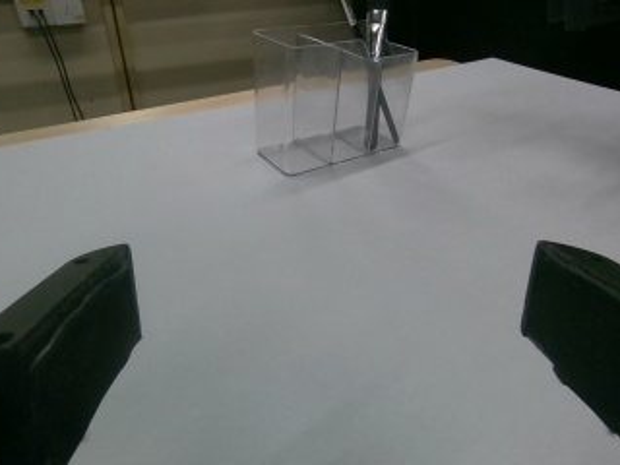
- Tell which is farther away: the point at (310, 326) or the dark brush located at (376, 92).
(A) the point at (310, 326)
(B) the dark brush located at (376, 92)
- B
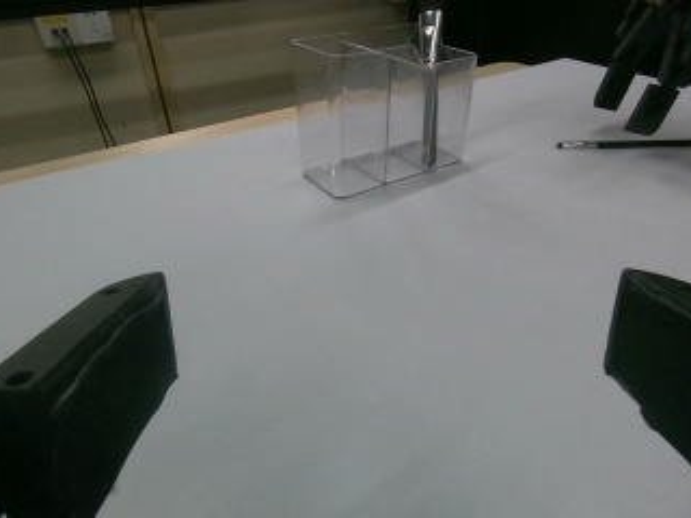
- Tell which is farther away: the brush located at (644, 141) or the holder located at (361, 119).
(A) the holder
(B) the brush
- B
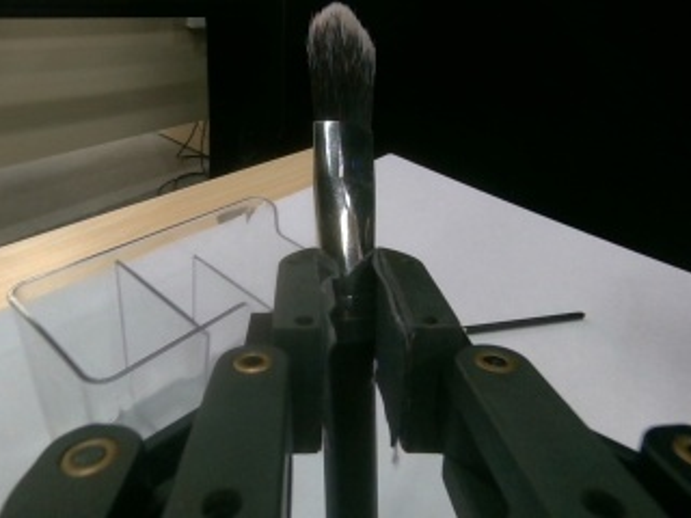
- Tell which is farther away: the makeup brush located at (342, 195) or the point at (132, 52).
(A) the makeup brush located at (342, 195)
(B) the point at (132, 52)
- B
